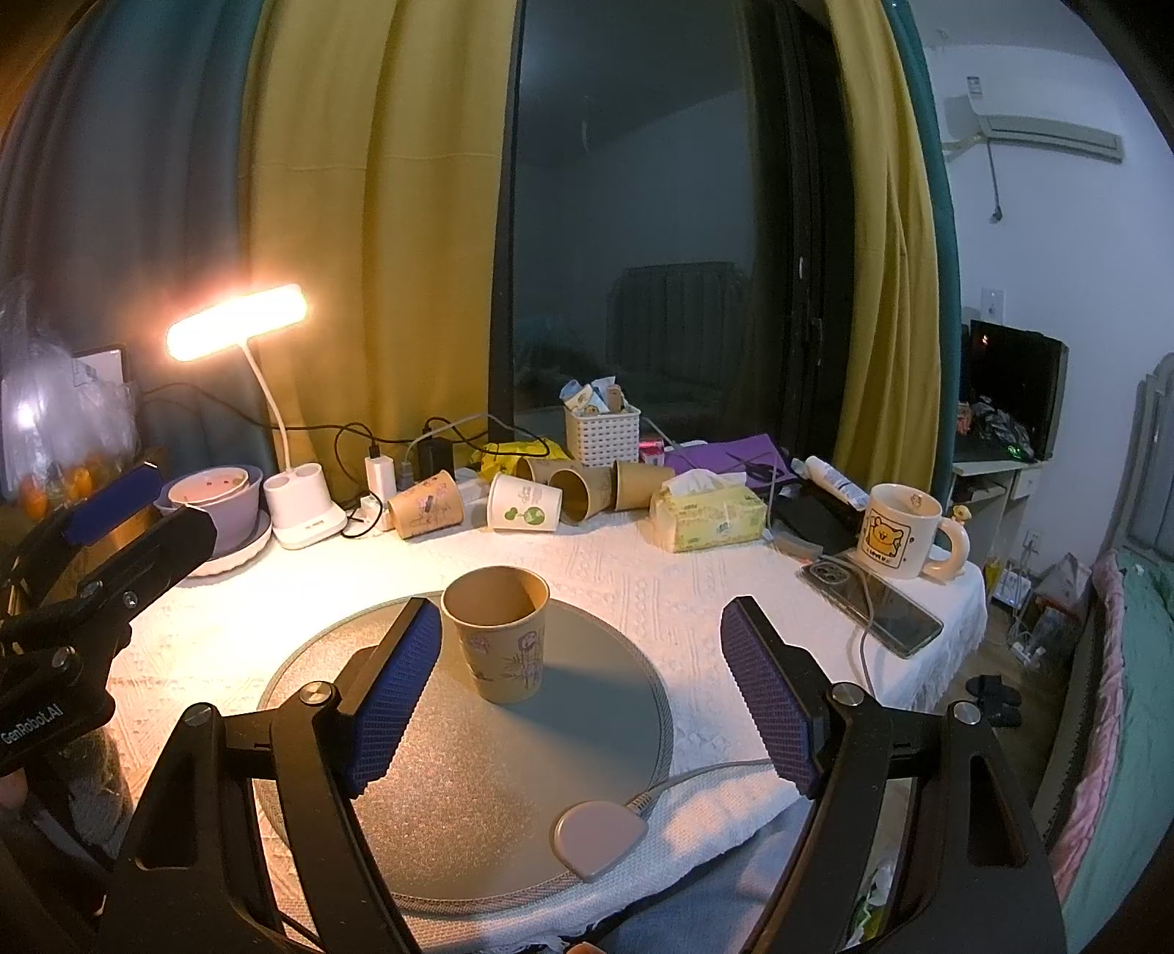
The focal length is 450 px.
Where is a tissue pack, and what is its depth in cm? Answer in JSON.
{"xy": [709, 517], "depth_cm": 50.1}
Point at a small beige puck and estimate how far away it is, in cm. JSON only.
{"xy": [599, 837], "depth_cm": 19.2}
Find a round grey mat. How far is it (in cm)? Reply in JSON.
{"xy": [470, 771], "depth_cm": 24.1}
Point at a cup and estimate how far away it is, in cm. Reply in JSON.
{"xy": [503, 635], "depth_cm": 26.6}
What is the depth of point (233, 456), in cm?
50.5
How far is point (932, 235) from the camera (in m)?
0.760
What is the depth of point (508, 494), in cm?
54.0
